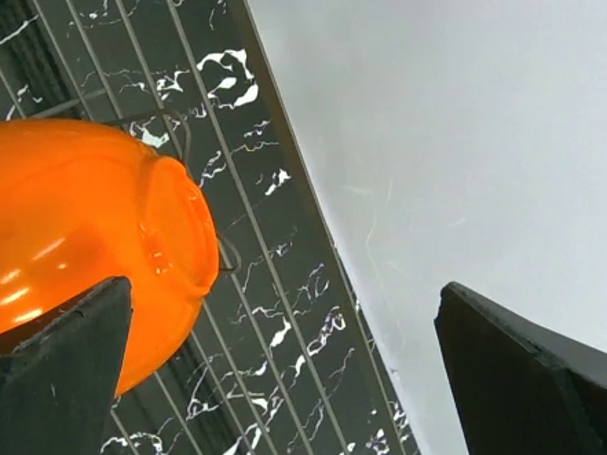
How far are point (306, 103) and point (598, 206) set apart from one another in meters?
0.20

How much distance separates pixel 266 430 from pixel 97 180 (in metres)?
0.27

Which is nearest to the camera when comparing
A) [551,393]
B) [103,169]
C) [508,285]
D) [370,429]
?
[551,393]

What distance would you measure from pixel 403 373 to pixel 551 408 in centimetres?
43.1

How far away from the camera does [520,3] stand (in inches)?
10.43

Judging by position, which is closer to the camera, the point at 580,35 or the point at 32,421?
the point at 32,421

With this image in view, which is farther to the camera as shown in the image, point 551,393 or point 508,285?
point 508,285

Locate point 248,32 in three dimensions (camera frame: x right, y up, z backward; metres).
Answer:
(-0.038, 0.134, -0.368)

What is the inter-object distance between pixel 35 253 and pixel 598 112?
264mm

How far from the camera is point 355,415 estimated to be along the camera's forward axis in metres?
0.47

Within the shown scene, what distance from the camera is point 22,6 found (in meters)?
0.26

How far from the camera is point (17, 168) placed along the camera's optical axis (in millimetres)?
174

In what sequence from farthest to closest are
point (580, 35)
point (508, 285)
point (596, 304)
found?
point (508, 285) > point (596, 304) > point (580, 35)

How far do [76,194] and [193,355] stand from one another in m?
0.19

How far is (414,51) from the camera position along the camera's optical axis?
12.25 inches

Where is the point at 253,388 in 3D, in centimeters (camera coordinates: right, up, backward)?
(-3.5, -11.3, -37.8)

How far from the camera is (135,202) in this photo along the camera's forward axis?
185 mm

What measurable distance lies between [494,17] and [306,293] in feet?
0.76

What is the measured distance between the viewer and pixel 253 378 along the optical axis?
37.8 centimetres

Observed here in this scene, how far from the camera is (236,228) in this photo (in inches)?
14.32

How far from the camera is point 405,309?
1.468ft

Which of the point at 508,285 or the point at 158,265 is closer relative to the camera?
the point at 158,265

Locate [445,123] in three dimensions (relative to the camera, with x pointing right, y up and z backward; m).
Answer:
(0.085, 0.063, -0.326)
